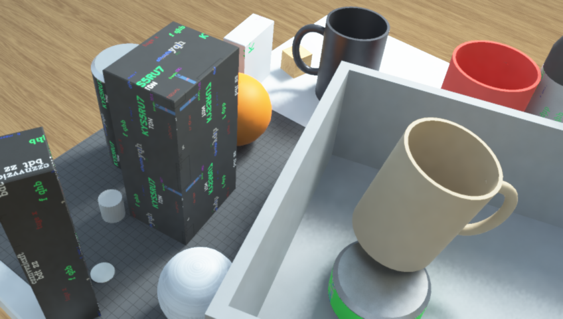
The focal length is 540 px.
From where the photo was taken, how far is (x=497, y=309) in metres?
0.483

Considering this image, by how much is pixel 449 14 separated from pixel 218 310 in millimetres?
2048

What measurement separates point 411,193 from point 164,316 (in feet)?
0.758

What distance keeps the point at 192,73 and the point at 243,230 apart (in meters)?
0.181

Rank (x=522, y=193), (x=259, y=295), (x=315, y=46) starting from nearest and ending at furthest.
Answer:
1. (x=259, y=295)
2. (x=522, y=193)
3. (x=315, y=46)

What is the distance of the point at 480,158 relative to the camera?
1.430 ft

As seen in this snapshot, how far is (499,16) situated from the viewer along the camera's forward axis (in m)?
2.156

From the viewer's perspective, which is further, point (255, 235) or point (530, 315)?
point (530, 315)

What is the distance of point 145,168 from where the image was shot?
460mm

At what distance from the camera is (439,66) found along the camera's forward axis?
756mm

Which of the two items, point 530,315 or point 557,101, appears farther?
point 557,101

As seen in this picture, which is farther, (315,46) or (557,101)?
(315,46)

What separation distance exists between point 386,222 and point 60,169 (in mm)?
345

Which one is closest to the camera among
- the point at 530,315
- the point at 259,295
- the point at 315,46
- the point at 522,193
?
the point at 259,295

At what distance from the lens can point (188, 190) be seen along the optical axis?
464 millimetres

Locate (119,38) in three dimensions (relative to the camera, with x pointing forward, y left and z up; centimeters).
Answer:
(184.4, 55.7, 41.6)

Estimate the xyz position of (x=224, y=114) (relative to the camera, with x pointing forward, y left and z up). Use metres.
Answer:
(0.468, 0.049, 0.039)

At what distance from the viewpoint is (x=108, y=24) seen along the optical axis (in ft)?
6.233

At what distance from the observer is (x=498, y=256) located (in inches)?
20.66

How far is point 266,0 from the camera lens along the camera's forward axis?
210.4 centimetres

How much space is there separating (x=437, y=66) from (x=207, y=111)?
43.2cm

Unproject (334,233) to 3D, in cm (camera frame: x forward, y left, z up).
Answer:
(52.9, -5.3, -7.3)

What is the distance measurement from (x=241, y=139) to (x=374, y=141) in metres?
0.142
